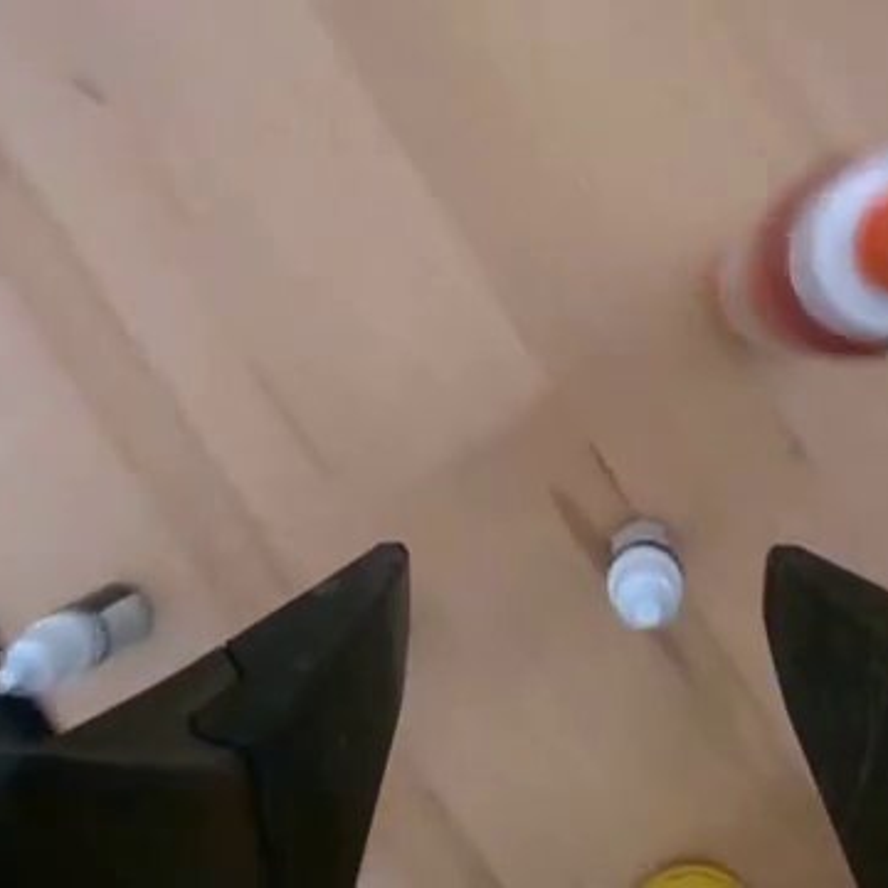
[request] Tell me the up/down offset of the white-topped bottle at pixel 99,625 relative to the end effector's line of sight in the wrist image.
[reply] 2.8 inches down
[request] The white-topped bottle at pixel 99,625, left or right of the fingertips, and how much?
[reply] 5.2 inches to the left
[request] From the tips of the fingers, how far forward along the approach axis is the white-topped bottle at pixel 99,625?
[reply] 3.8 inches
